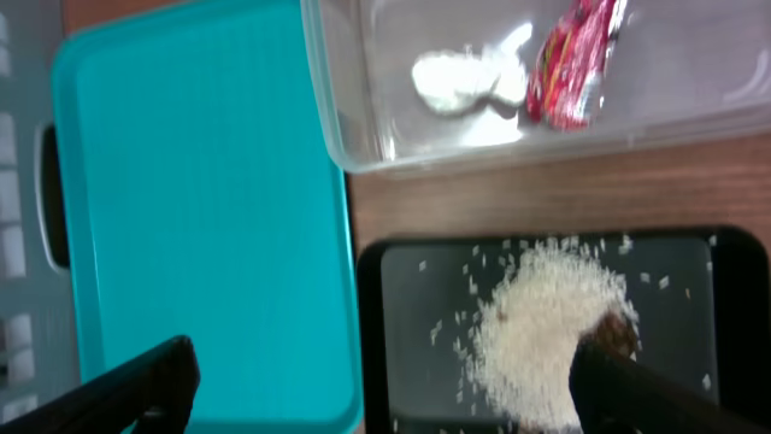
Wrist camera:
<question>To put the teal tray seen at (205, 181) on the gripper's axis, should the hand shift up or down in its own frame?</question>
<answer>down</answer>
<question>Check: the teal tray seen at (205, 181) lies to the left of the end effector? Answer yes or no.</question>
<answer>yes</answer>
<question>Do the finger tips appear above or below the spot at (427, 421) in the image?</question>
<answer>above</answer>
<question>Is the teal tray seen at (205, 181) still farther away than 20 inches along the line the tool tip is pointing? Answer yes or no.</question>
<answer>no</answer>
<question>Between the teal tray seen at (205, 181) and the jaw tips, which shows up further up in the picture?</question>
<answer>the teal tray seen at (205, 181)</answer>
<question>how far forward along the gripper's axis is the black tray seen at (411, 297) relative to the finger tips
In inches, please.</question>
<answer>8.0 inches</answer>
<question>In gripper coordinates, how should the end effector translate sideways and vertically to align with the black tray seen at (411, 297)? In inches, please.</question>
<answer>0.9 inches to the right, 5.2 inches down</answer>
